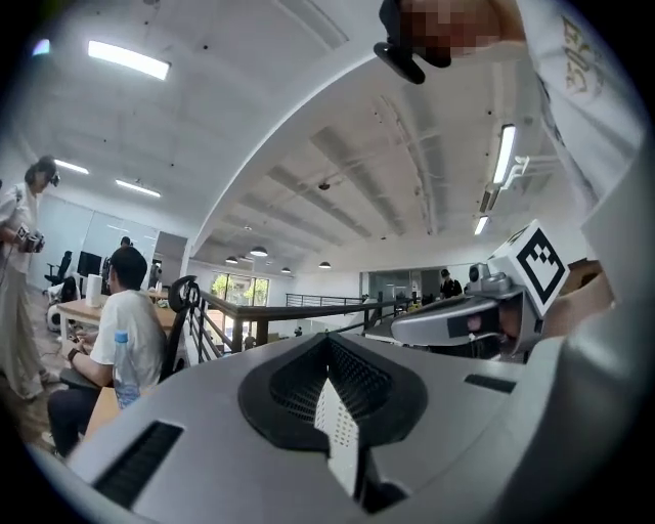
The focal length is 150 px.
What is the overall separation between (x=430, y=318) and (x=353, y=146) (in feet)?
10.075

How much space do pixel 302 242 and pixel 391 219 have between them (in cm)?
366.9

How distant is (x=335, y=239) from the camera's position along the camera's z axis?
6.460 meters

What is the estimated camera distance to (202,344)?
4.401 ft

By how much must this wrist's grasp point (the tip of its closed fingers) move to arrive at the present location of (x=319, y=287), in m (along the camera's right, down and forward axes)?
(-0.233, 1.193, 6.593)

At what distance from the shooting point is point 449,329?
0.100 metres

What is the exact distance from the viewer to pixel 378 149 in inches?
92.56

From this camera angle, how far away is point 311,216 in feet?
16.147

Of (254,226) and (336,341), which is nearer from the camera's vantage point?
(336,341)

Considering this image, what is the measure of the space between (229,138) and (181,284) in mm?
2923

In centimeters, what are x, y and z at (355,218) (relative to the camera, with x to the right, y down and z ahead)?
(102.6, -135.2, 501.4)

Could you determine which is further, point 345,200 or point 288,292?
point 288,292

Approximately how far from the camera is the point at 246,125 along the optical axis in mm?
1873

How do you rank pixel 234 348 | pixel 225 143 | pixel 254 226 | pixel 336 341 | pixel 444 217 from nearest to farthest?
pixel 336 341, pixel 234 348, pixel 225 143, pixel 444 217, pixel 254 226

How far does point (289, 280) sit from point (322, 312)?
247.96 inches

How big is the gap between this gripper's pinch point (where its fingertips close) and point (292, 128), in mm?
1189

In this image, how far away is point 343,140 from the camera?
7.431 ft

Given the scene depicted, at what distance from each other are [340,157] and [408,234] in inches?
166.43

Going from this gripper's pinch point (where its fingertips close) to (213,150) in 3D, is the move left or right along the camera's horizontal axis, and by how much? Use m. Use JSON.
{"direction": "left", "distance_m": 2.193}

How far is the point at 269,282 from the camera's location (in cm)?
670.2

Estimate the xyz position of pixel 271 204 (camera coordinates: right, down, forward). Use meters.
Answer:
(-1.572, -1.620, 4.296)

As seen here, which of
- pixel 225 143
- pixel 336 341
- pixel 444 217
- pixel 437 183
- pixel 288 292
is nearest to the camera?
pixel 336 341

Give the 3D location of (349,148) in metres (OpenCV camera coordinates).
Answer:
(0.442, -1.982, 2.420)

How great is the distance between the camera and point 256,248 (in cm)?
408.3

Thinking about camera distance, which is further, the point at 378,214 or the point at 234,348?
the point at 378,214

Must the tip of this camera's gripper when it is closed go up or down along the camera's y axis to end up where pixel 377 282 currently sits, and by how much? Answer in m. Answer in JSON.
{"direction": "down", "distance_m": 0.925}

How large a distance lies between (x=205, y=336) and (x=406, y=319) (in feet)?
6.028
